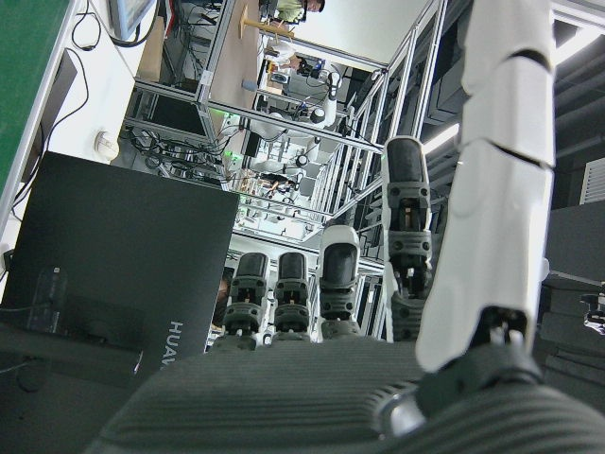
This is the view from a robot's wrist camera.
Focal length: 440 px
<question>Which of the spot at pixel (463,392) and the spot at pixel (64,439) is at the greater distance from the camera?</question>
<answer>The spot at pixel (64,439)</answer>
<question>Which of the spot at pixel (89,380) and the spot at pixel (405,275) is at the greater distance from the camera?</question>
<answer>The spot at pixel (89,380)</answer>
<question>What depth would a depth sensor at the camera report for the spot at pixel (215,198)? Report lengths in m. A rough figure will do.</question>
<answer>Approx. 0.68 meters</answer>
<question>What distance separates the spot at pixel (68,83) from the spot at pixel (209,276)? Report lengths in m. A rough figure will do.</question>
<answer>Approx. 0.44 meters</answer>
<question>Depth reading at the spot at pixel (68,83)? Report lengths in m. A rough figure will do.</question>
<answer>Approx. 0.77 meters</answer>
